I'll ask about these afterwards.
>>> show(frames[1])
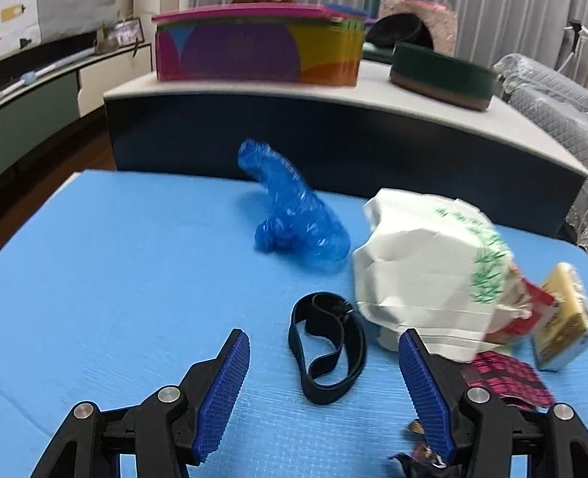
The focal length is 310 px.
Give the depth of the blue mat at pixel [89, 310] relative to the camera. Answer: 19.2 cm
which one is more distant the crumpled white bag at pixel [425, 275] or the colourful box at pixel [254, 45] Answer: the colourful box
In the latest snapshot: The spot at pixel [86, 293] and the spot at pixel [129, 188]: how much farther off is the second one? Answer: 11.2 cm
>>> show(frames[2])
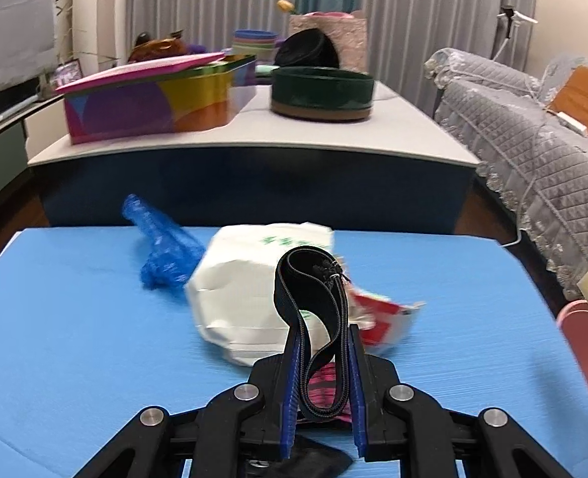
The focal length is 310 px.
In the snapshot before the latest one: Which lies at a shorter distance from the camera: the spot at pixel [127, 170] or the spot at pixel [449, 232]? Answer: the spot at pixel [449, 232]
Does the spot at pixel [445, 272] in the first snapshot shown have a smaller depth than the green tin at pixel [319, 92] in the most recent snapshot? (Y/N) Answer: Y
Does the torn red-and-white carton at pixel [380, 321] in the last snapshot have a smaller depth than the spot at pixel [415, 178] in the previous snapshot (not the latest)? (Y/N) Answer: Y
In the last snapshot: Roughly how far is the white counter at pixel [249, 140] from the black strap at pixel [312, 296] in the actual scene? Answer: 22.2 cm
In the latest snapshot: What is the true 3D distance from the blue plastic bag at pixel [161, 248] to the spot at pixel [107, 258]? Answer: 11.7 cm
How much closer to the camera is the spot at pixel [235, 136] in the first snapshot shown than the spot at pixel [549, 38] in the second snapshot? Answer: 92.0 cm
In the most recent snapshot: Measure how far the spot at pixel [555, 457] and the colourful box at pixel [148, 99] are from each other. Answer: 52.1 cm
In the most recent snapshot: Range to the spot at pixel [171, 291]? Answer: 27.2 cm
